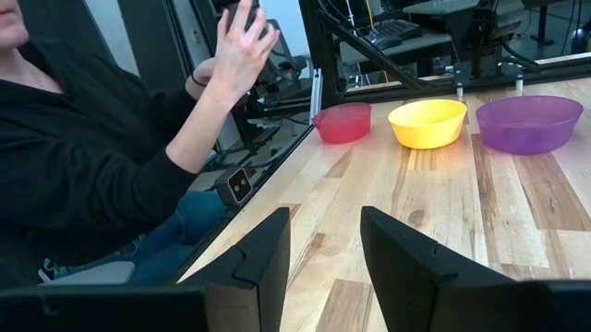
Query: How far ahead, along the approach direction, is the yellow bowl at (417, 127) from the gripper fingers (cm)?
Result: 35.1 cm
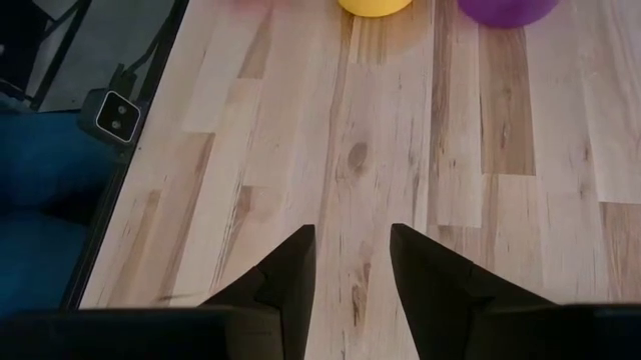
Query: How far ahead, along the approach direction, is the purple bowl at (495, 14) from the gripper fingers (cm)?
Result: 26.0 cm
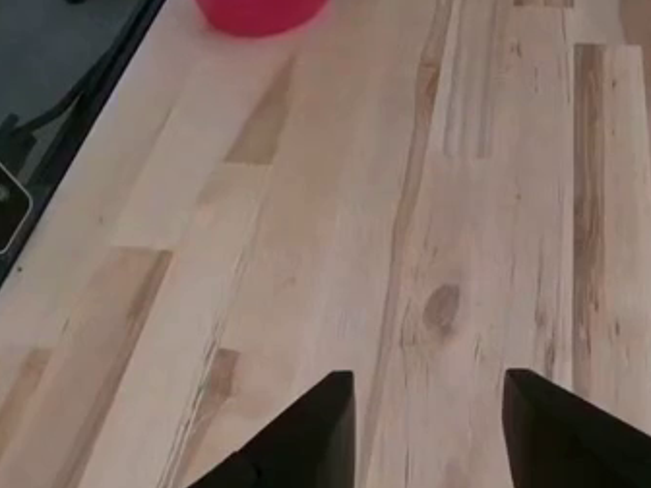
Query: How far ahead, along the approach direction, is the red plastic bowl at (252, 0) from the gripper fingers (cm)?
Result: 38.9 cm
